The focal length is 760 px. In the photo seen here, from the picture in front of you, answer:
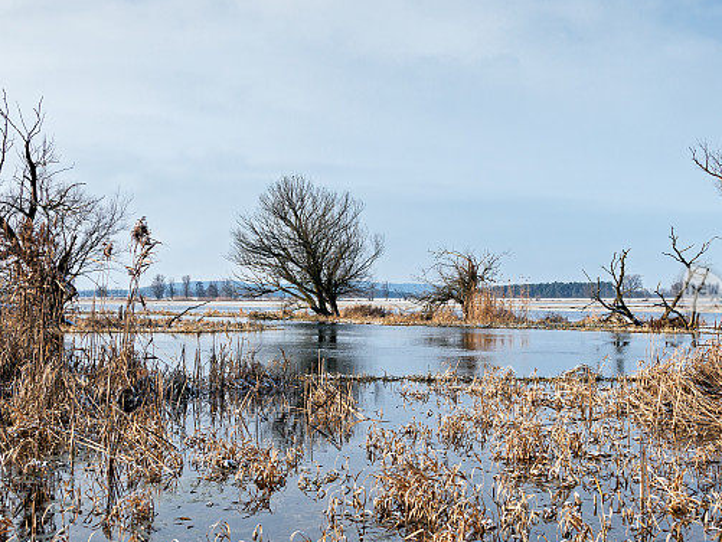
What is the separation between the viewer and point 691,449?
819 centimetres

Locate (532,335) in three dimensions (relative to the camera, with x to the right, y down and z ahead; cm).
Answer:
(625, 235, 2716)

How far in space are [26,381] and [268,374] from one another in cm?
547

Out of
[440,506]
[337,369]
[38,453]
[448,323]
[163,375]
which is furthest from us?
[448,323]

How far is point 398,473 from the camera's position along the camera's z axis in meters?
6.43

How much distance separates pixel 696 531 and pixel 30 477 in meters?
5.82

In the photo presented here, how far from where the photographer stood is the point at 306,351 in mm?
20716

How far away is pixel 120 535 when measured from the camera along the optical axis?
555cm

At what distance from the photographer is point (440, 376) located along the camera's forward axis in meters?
13.6

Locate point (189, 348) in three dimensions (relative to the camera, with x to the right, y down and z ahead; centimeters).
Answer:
(-445, 203, 2025)

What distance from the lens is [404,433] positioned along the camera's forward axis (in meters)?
9.05

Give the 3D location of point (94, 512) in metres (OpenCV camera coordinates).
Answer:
(-2.10, 1.91, 6.15)

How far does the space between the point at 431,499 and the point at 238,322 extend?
27.2 m

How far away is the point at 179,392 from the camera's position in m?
12.0

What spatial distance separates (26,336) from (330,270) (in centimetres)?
3057

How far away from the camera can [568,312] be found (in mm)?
58018

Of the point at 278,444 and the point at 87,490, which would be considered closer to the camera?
the point at 87,490

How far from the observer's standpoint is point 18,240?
13312 mm

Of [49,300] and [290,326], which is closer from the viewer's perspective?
[49,300]

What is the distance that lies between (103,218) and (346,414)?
33070mm

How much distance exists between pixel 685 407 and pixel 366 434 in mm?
4091

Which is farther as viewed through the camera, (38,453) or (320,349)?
(320,349)

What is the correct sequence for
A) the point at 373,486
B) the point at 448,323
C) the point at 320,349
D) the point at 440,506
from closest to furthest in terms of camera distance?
the point at 440,506, the point at 373,486, the point at 320,349, the point at 448,323
